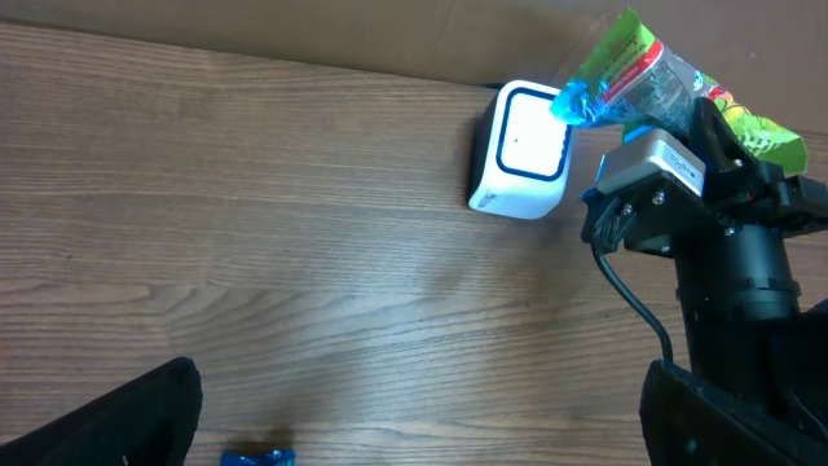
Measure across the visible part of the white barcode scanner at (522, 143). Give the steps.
Actual size ~ 13.9 cm
Endpoints: (512, 217), (532, 82)
Size in pixels = sqrt((532 - 512)**2 + (217 - 82)**2) = 136 px
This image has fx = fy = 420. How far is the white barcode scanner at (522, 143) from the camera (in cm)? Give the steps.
Distance = focal length * actual size / size in pixels = 420 * 13.9 / 136 = 42.9 cm
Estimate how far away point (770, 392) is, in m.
0.212
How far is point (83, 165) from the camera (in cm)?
39.5
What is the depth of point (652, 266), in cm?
50.0
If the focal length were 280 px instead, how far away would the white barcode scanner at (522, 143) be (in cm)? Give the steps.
Distance = focal length * actual size / size in pixels = 280 * 13.9 / 136 = 28.6 cm
